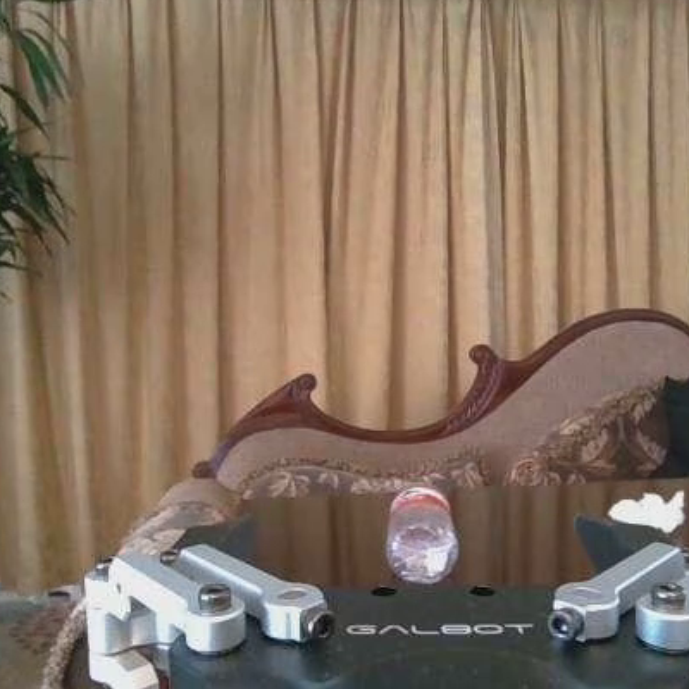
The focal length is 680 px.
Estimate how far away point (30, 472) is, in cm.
245.5
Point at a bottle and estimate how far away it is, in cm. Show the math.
Pixel: (421, 534)
Edge pixels: (386, 534), (457, 534)
Size in pixels = 457 - 386 = 71 px
Real size ~ 6.5 cm
Depth = focal length * real size / size in pixels = 680 * 6.5 / 71 = 62.3 cm
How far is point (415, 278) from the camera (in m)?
2.640
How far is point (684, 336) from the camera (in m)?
2.209
